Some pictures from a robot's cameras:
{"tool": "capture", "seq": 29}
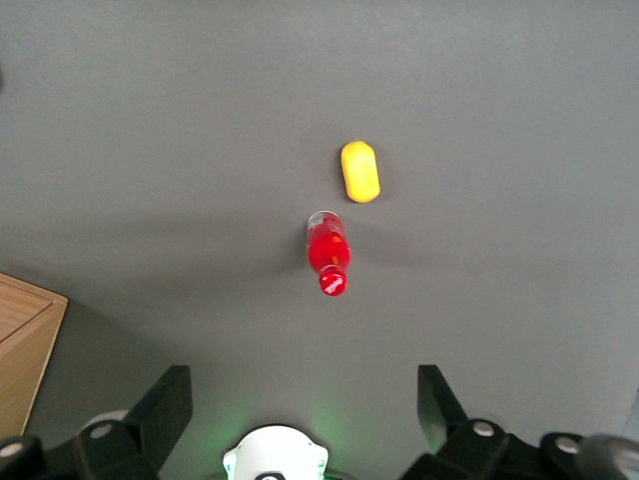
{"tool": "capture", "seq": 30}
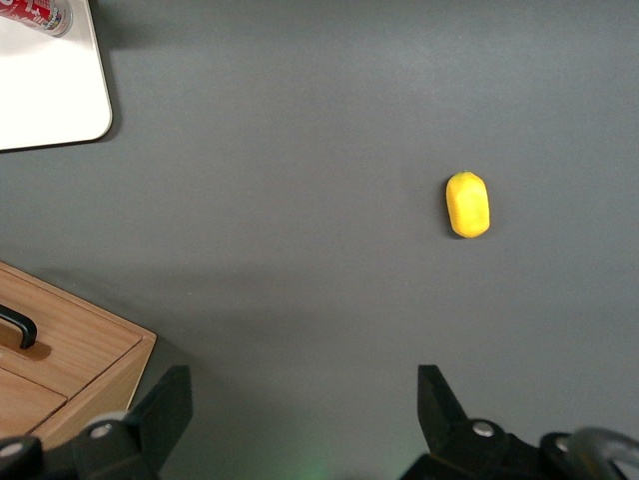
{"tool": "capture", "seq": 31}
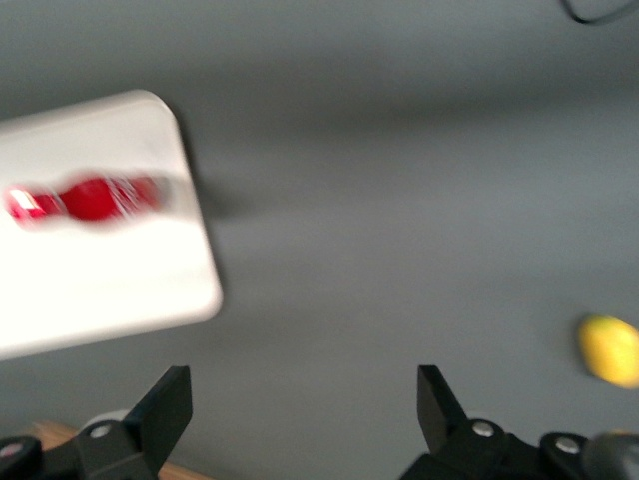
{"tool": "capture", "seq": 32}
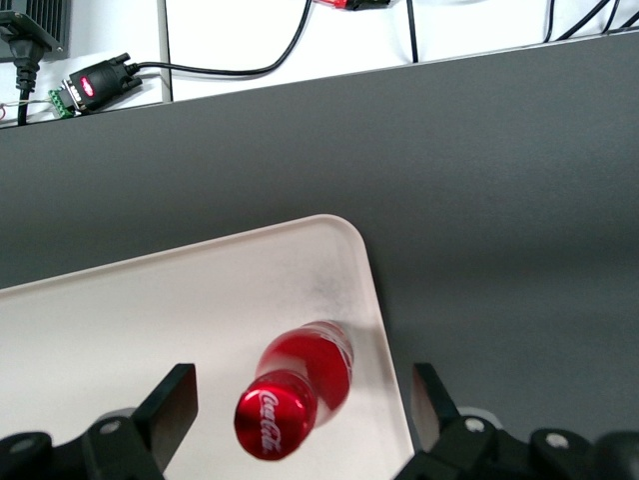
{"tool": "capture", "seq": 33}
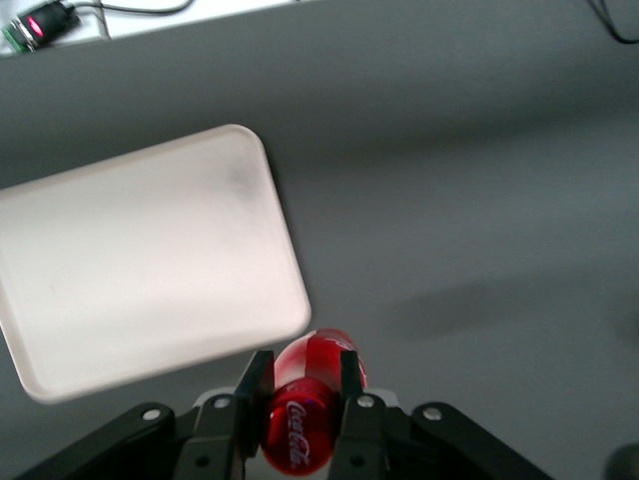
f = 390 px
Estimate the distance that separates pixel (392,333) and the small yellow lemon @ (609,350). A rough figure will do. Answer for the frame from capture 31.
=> Around 24 centimetres
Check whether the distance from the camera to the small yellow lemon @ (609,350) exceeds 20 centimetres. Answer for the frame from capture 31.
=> Yes
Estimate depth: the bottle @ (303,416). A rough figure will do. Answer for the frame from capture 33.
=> Around 12 centimetres
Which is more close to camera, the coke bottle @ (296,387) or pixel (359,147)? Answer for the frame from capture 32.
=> The coke bottle @ (296,387)
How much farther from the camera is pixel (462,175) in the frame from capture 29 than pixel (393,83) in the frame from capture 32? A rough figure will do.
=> 20 centimetres
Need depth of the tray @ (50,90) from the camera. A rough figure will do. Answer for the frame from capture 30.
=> Around 50 centimetres
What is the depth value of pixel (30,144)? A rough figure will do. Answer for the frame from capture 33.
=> Around 47 centimetres
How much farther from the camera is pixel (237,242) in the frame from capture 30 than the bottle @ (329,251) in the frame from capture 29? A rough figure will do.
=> 10 centimetres
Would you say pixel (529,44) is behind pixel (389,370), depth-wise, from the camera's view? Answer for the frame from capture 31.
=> No
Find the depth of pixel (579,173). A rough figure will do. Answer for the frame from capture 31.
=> Around 43 centimetres
